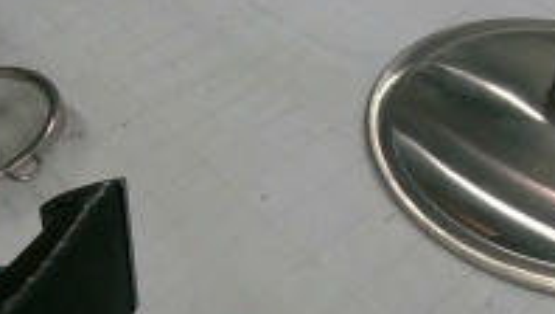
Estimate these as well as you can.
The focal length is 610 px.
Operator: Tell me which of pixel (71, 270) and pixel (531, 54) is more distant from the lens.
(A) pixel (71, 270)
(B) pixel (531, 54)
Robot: (B) pixel (531, 54)
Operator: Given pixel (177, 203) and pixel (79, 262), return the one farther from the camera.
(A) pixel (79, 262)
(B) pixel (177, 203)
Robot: (B) pixel (177, 203)
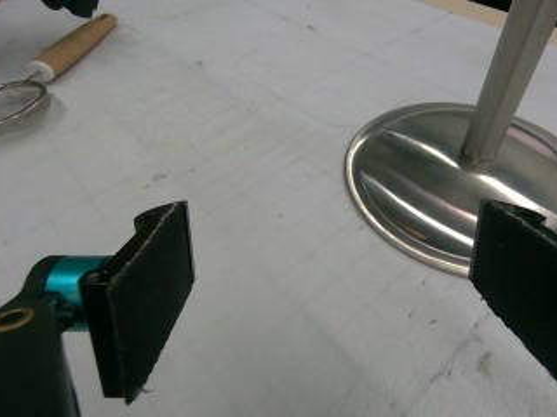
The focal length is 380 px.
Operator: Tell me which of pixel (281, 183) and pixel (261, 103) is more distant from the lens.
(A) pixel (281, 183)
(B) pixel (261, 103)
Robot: (B) pixel (261, 103)
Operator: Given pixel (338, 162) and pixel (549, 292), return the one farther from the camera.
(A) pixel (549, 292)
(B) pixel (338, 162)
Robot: (B) pixel (338, 162)
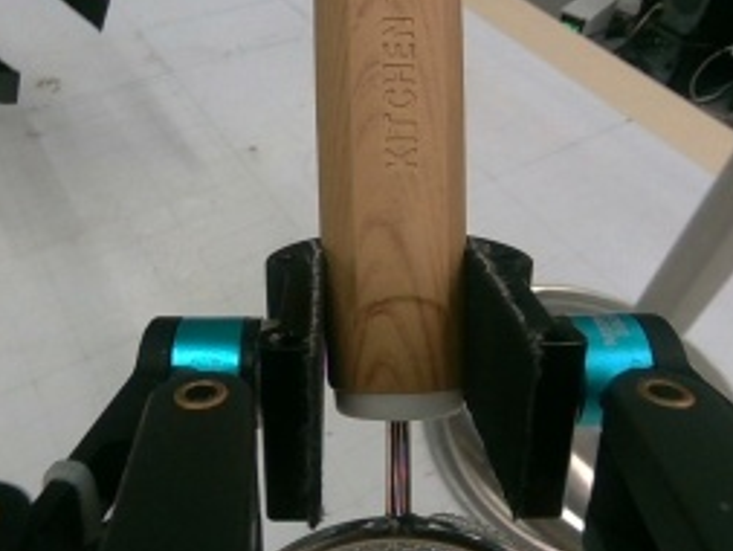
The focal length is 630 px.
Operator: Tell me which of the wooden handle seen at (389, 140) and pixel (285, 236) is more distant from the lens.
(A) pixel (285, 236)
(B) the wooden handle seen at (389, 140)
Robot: (A) pixel (285, 236)
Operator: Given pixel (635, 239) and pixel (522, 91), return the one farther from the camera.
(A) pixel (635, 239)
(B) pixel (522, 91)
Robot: (B) pixel (522, 91)
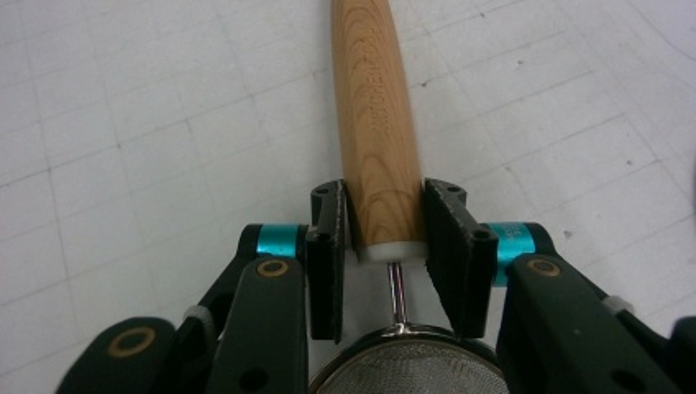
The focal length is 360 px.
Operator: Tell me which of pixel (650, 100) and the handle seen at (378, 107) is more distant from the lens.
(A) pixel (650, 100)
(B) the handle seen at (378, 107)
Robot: (A) pixel (650, 100)
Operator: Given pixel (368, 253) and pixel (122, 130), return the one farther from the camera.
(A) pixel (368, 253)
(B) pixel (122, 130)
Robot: (B) pixel (122, 130)
